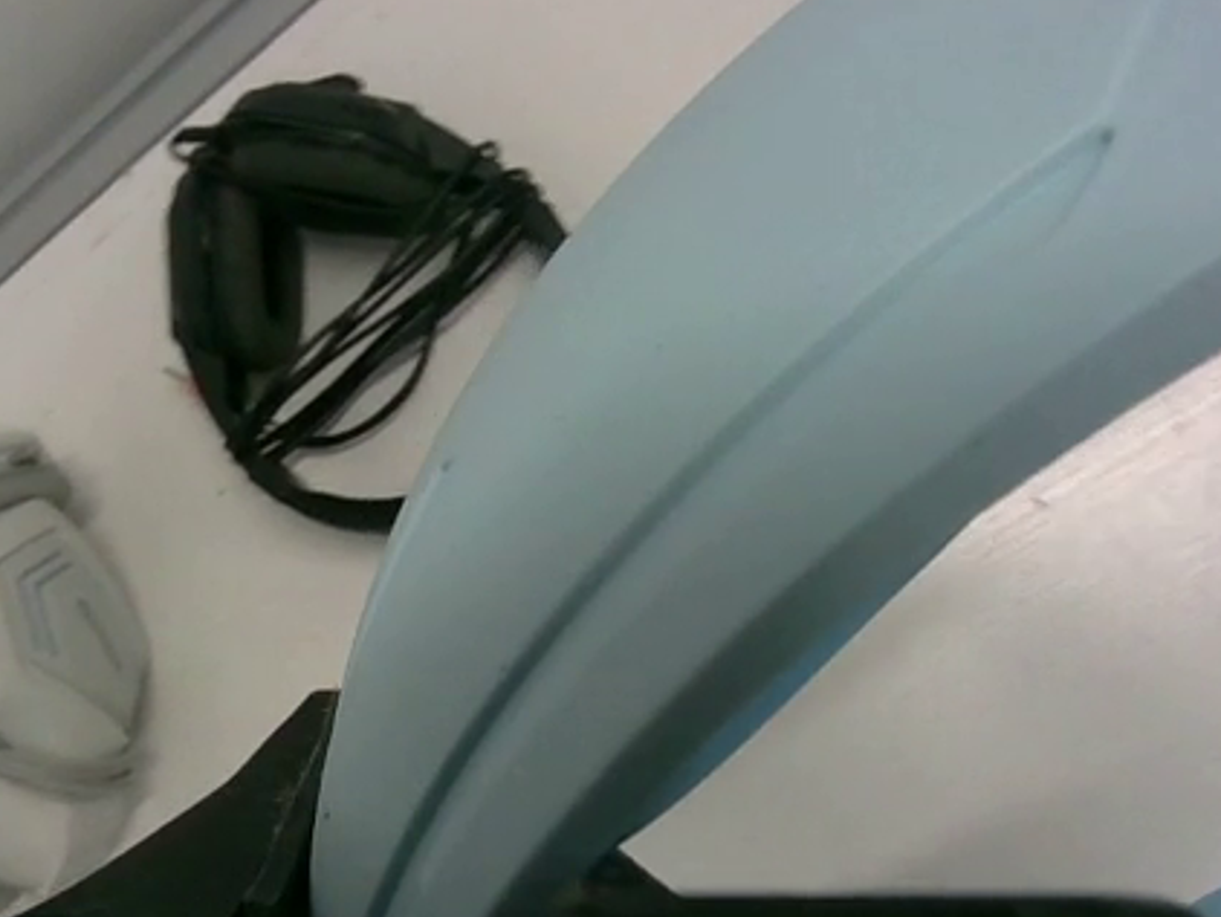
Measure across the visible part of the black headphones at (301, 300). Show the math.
True span ≈ 14.9 cm
Edge pixels: (222, 433), (415, 110)
Span in pixels = √((415 − 222)² + (433 − 110)²) = 376 px
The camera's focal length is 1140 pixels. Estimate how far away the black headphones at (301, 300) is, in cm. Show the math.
Depth = focal length × true span ÷ span in pixels = 1140 × 14.9 ÷ 376 = 45.2 cm
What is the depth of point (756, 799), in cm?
42.9
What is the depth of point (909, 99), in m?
0.069
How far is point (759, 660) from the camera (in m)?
0.064
